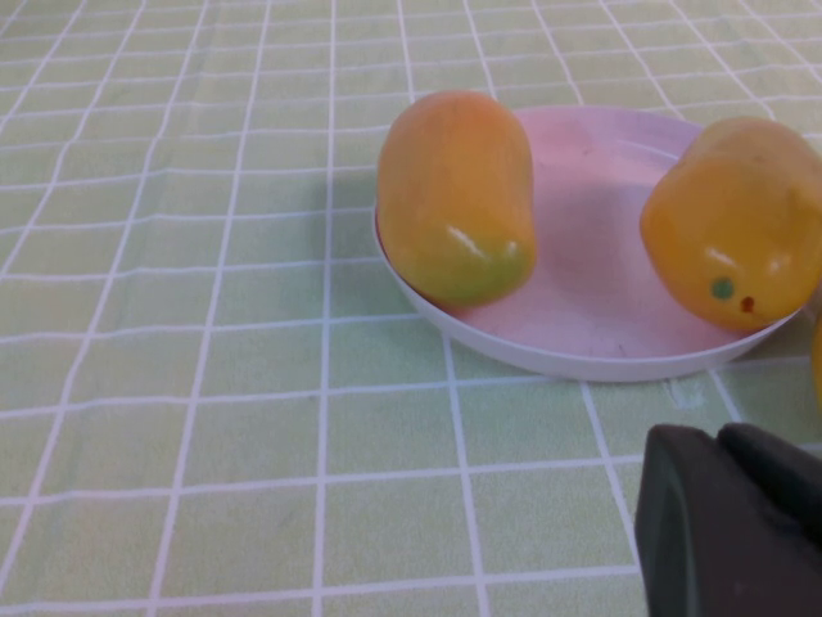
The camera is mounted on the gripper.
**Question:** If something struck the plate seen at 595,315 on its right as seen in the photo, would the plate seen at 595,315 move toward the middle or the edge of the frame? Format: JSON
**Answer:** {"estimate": "the middle"}

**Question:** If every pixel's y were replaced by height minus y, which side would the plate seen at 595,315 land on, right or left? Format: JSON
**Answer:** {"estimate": "right"}

